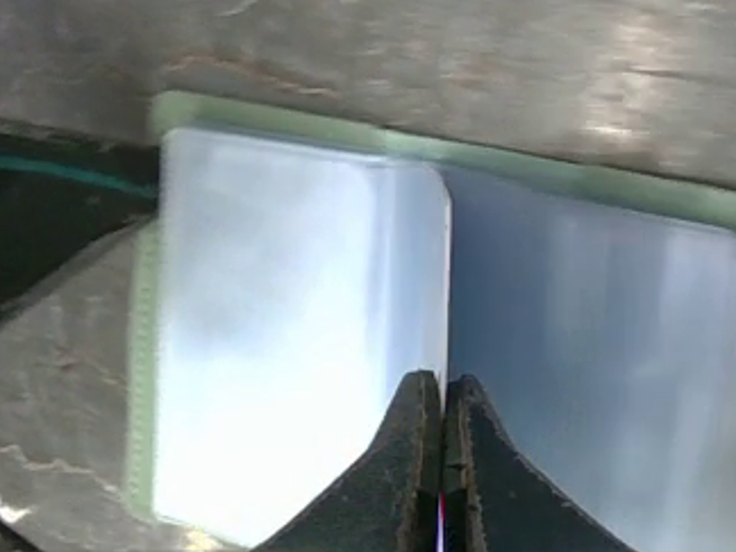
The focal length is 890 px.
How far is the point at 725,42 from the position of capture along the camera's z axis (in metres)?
0.144

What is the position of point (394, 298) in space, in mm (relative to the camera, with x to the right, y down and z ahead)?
(6, 5, 186)

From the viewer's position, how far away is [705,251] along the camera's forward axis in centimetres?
15.2

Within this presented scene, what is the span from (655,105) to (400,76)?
2.02 inches

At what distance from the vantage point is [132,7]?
21.0cm

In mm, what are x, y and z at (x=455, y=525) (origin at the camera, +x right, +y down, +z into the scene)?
(9, 25, 87)

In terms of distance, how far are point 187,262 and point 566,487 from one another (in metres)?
0.102

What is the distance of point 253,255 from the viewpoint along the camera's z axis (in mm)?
202

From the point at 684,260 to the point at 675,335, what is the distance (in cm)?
1.4

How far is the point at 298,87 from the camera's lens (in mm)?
191

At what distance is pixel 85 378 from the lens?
0.244 m

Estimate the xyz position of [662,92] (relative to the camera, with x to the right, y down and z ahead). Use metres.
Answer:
(0.051, -0.032, 0.151)

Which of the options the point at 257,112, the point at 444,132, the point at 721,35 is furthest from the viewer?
the point at 257,112

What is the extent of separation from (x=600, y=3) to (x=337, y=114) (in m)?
0.059

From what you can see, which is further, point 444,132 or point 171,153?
point 171,153

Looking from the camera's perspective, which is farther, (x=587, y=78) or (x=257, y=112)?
(x=257, y=112)

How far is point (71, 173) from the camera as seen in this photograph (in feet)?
0.628

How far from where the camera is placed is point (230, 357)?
0.696 ft

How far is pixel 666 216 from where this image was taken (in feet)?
0.508

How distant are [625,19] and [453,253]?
0.055 metres

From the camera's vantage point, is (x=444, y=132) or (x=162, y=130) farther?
(x=162, y=130)

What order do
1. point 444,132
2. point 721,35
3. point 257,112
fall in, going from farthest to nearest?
point 257,112 > point 444,132 > point 721,35

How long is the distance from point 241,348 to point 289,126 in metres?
0.053
